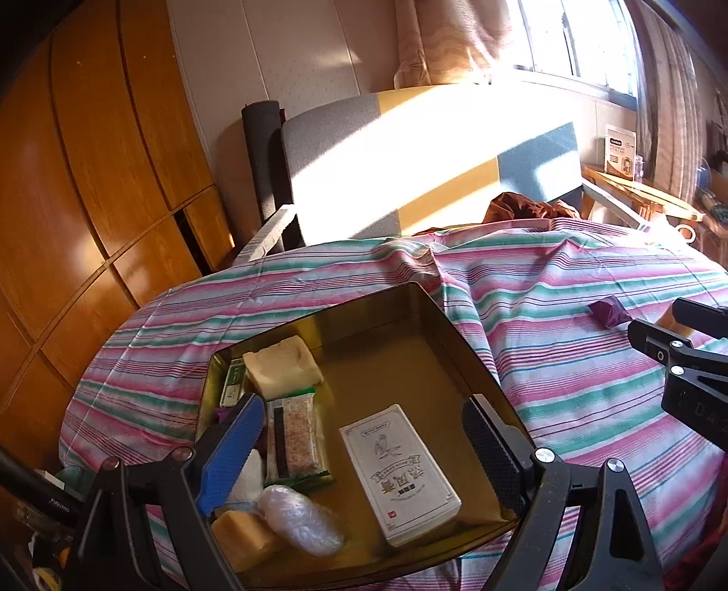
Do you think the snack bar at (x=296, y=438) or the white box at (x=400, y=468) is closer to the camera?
white box
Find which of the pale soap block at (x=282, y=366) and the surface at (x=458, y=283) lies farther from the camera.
surface at (x=458, y=283)
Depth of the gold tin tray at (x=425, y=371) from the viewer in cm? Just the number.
29.6
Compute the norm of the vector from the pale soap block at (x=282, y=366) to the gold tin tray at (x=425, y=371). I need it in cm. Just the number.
15.5
